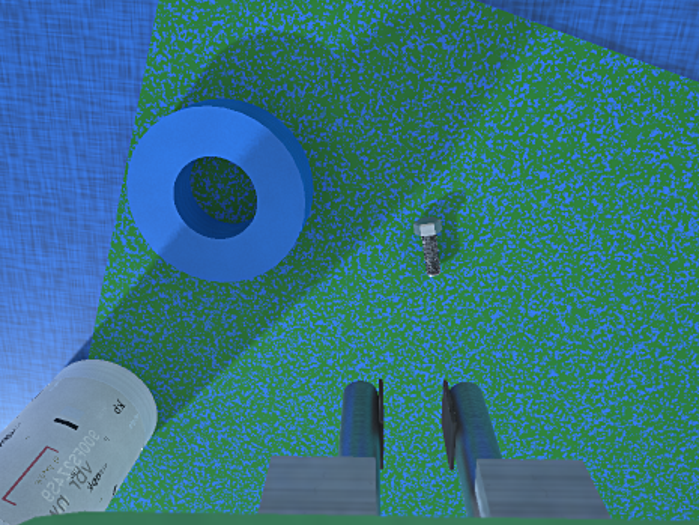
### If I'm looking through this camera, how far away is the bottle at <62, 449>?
about 0.247 metres

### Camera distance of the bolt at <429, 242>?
about 0.255 metres

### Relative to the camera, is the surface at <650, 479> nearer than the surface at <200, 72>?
no

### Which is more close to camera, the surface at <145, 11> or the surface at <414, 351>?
the surface at <145, 11>

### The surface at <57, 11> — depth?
about 0.246 metres

